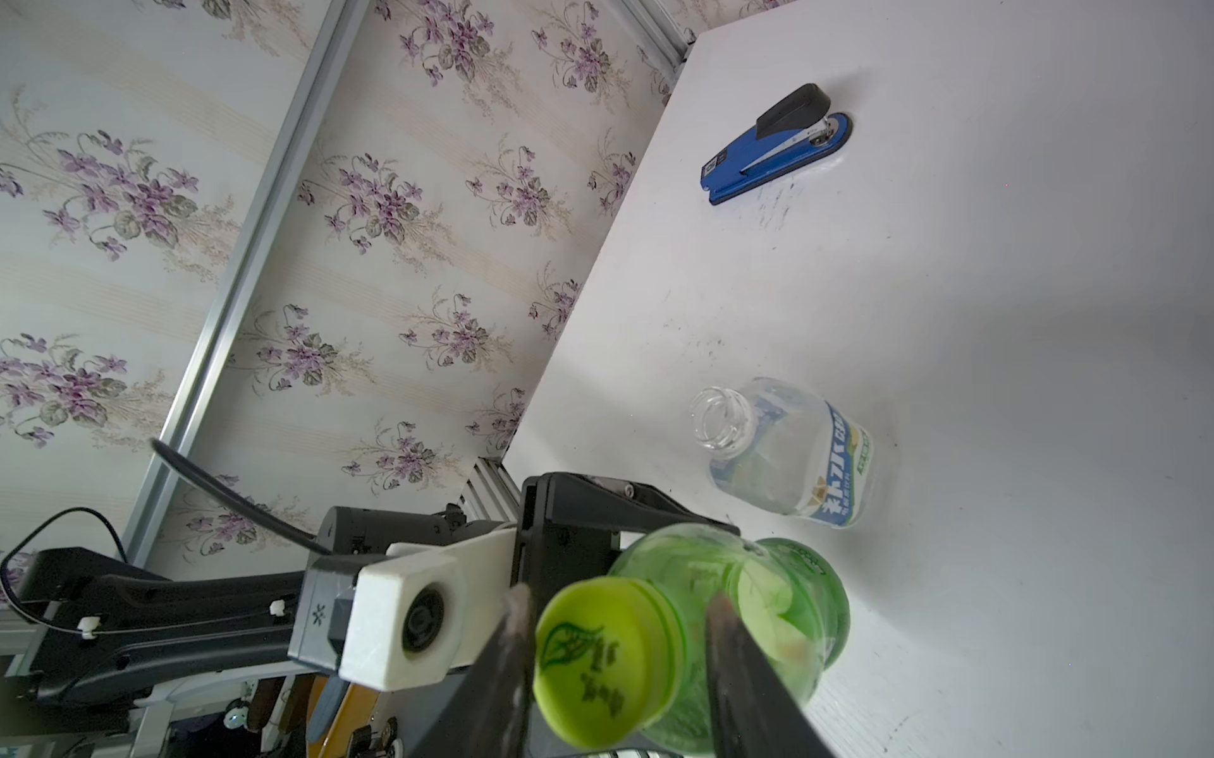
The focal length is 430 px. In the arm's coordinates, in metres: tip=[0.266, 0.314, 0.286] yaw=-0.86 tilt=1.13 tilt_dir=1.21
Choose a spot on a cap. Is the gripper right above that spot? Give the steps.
Cap: at (605, 664)
Where the gripper would land: (614, 619)
Gap right in the image ≈ 0.000 m
Gap up in the image ≈ -0.008 m
Image right, in the arm's axes = (cos(yaw), sin(yaw)) = (cos(-0.86), sin(-0.86)) = (0.652, -0.758)
Image up, in the arm's axes = (-sin(yaw), cos(yaw)) = (0.758, 0.652)
Move = gap right × image right + gap up × image up = 0.000 × (0.652, -0.758) + (-0.008) × (0.758, 0.652) = (-0.006, -0.005) m
Goal = tip + move = (0.266, 0.314) + (-0.006, -0.005) = (0.260, 0.309) m
Distance to move = √((-0.006)² + (-0.005)²) = 0.008 m
Lined up (within 0.02 m)? 0.008 < 0.02, so yes
